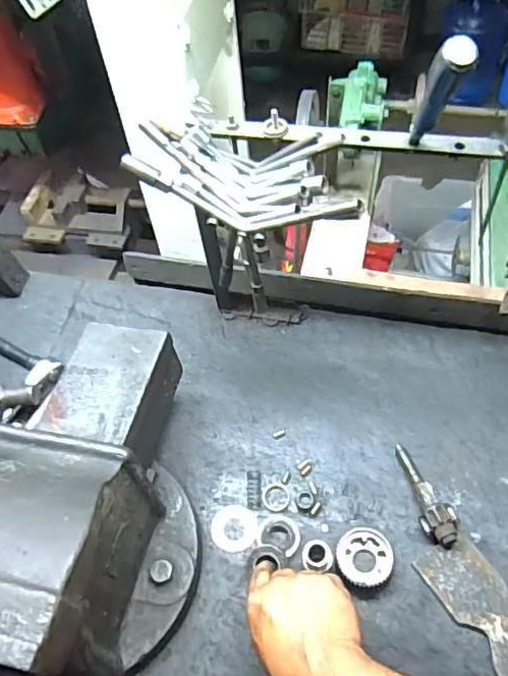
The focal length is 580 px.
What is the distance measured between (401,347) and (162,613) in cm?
45.1

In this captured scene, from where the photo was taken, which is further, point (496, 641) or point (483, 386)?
point (483, 386)

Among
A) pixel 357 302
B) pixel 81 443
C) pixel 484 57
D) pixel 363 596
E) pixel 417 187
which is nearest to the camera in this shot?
pixel 81 443

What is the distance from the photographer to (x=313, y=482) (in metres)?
0.70

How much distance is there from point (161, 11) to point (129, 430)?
0.51 meters

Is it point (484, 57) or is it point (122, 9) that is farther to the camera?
point (484, 57)

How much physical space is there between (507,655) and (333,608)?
0.20 metres

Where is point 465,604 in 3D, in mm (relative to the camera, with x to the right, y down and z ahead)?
(220, 276, 599)

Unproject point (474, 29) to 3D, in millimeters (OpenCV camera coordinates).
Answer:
(896, -1253, 2292)

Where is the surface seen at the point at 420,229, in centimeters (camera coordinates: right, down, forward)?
(53.7, -34.9, 183.4)

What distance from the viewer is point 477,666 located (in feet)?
1.89

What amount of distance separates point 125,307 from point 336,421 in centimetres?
36.6

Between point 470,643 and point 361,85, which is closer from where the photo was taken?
point 470,643

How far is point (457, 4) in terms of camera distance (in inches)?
91.56

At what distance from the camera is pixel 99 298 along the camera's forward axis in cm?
89.4

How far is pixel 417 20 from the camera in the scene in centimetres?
240.1

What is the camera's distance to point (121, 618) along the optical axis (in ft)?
1.92

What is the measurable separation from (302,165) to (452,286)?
1.520 feet

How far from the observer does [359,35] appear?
96.70 inches

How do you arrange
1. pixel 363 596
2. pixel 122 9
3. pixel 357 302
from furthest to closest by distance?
pixel 357 302, pixel 122 9, pixel 363 596

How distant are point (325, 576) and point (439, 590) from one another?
0.15 m

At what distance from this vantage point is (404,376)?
2.541 ft

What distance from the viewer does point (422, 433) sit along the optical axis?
0.72m
